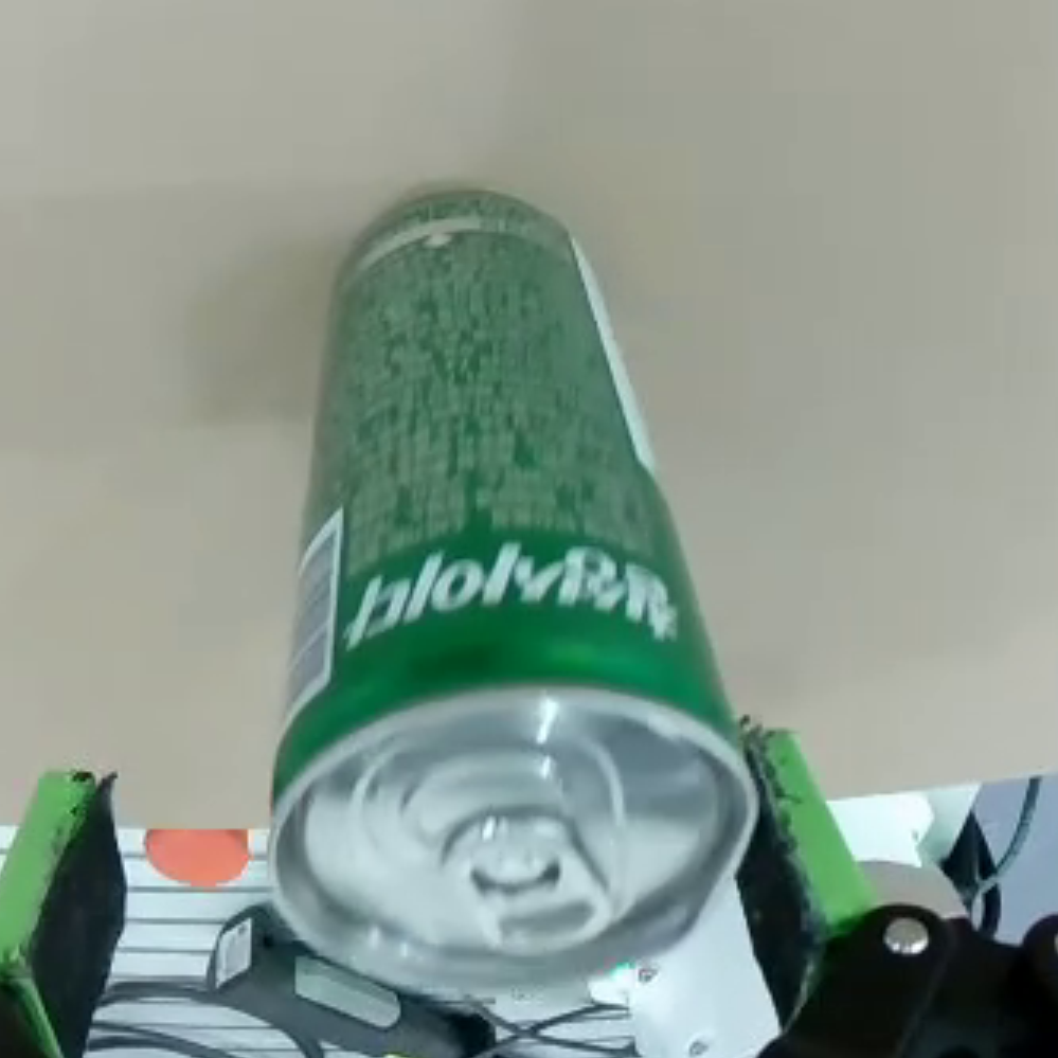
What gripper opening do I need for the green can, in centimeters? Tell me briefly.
Looks like 4.7 centimetres.

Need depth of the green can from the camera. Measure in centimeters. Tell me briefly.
Estimated at 11.1 centimetres.

